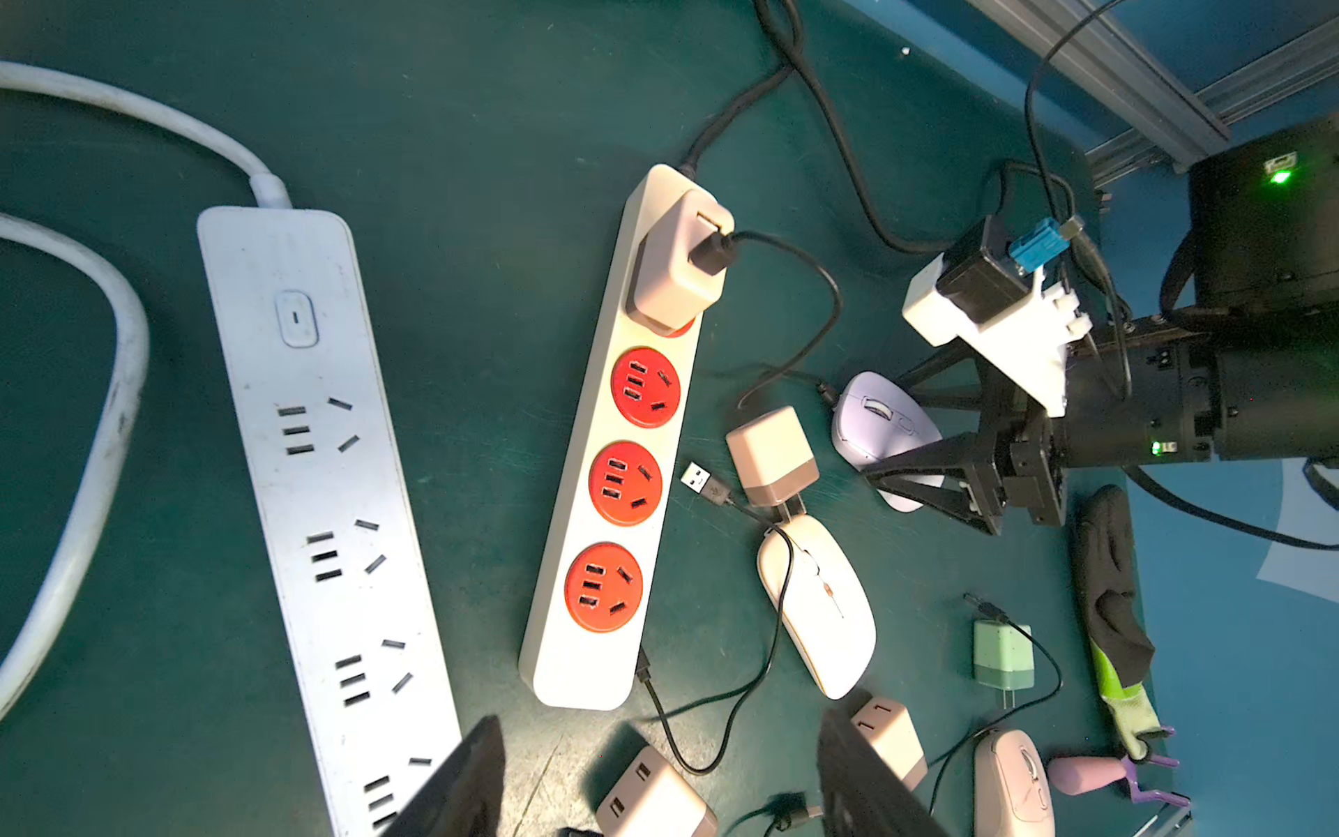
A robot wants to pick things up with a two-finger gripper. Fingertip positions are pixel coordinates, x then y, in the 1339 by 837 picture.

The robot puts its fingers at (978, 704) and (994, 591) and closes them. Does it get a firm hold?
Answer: Yes

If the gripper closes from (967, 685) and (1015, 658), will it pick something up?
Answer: Yes

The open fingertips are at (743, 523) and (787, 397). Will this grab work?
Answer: No

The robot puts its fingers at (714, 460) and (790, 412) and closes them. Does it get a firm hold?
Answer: Yes

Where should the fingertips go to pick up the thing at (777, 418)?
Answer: [[699, 467], [809, 424]]

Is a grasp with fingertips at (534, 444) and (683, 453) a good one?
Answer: Yes

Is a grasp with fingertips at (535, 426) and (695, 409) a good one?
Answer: Yes

